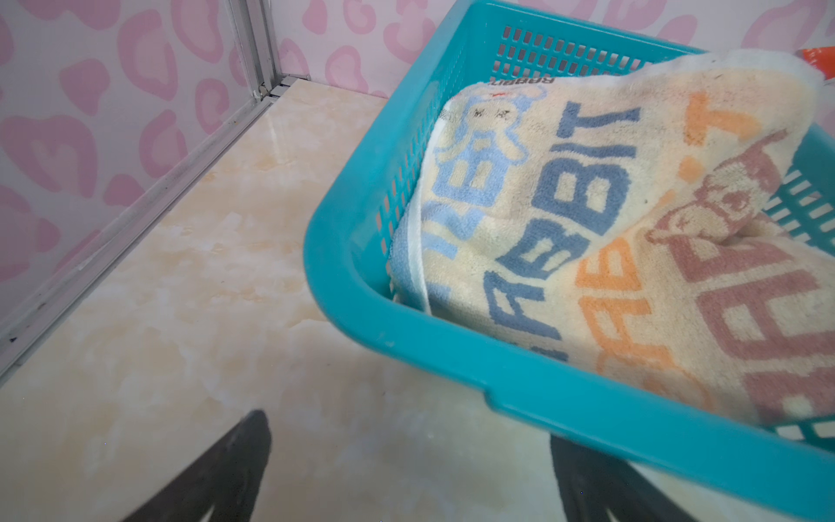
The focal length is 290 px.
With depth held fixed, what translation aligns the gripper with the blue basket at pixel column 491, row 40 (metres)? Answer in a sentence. Translate 0.094 meters to the right and 0.144 meters up.
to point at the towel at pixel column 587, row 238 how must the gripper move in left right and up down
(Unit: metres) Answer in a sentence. I'd say 0.105 meters to the right and 0.023 meters up.
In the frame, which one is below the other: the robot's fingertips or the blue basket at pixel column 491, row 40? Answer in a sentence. In the frame, the robot's fingertips are below the blue basket at pixel column 491, row 40.
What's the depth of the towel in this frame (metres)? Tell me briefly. Close to 0.168 meters.
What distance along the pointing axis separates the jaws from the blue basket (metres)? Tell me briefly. About 0.312 meters along the axis.
